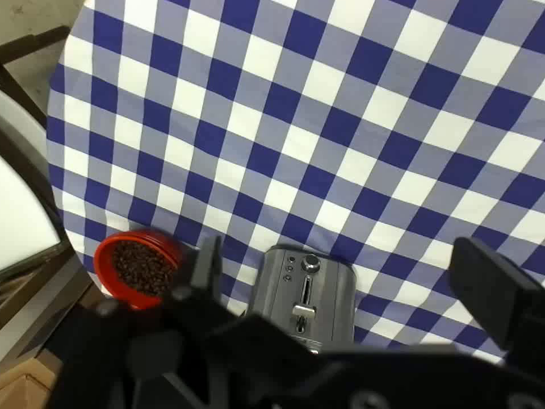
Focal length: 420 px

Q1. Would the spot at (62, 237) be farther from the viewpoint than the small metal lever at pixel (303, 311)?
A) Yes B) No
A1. A) Yes

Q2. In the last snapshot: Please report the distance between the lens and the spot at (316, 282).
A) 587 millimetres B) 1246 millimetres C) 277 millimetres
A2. A) 587 millimetres

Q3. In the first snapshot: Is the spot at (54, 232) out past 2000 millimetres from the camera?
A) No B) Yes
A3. A) No

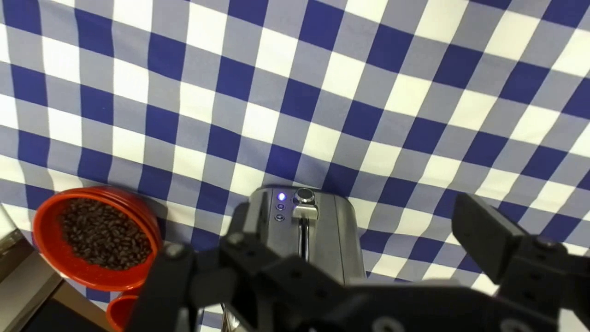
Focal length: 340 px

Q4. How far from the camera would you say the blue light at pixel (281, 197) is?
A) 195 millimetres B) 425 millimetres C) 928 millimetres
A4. B) 425 millimetres

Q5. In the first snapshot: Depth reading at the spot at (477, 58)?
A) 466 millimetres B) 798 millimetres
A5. A) 466 millimetres

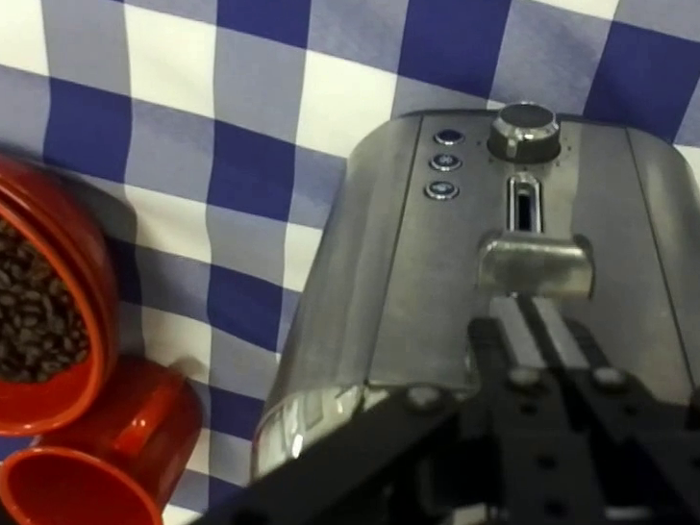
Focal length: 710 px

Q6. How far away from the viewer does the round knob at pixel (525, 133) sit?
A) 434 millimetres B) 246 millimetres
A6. B) 246 millimetres

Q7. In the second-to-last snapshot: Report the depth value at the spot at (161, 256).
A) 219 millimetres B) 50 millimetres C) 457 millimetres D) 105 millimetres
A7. D) 105 millimetres

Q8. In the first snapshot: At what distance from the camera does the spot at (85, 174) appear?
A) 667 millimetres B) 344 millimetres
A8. A) 667 millimetres

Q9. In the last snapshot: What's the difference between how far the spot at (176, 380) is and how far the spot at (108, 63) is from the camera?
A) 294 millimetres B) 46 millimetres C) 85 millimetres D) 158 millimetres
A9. C) 85 millimetres

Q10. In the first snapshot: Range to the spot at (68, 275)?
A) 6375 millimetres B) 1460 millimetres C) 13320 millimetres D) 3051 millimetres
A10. B) 1460 millimetres

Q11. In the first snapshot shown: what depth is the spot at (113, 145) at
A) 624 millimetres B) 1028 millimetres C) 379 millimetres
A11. A) 624 millimetres

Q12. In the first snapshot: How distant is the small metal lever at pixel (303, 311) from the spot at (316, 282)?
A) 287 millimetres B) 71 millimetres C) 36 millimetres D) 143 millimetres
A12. B) 71 millimetres

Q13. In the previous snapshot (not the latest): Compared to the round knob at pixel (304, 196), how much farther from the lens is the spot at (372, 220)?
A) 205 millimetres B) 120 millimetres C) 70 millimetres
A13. C) 70 millimetres

